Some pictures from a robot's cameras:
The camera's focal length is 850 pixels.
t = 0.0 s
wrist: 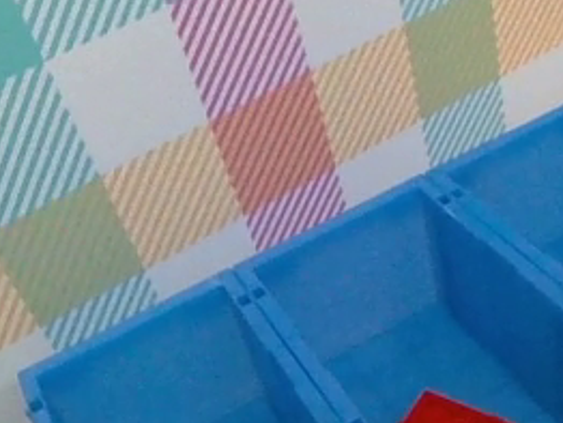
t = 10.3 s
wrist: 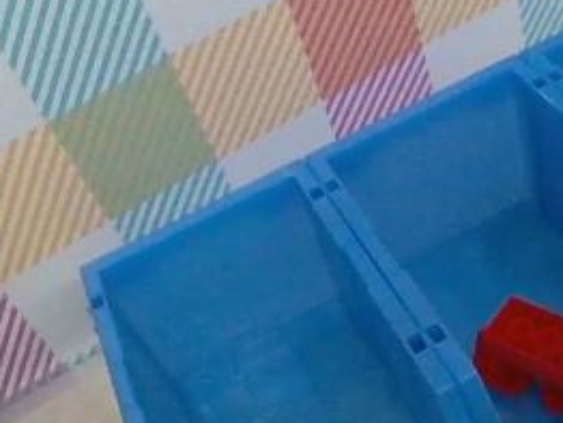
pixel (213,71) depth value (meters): 0.581
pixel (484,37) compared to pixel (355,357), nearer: pixel (355,357)
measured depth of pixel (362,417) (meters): 0.507
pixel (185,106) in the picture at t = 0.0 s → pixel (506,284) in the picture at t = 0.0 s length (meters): 0.256
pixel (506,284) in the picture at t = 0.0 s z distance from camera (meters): 0.518
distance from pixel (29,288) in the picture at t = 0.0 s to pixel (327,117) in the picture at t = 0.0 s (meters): 0.259
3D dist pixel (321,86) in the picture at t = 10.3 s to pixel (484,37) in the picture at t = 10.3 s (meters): 0.142
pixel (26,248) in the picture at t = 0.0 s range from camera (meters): 0.596
